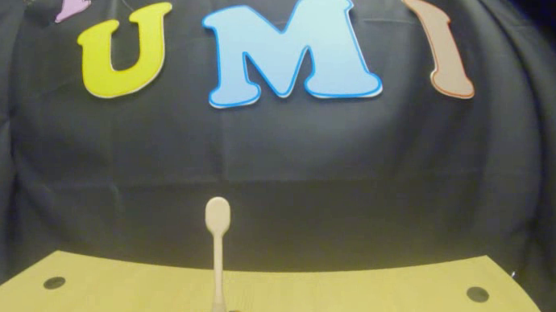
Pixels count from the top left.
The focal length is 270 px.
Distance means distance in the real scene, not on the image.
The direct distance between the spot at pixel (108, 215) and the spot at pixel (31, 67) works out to 0.754m.
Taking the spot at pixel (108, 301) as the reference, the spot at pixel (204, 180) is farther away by 0.277m.
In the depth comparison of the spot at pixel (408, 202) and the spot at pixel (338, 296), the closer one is the spot at pixel (338, 296).
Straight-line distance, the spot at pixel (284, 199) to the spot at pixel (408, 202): 0.283m.
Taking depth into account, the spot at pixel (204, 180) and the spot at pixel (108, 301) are 0.365m apart.
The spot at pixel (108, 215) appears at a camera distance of 0.595m.
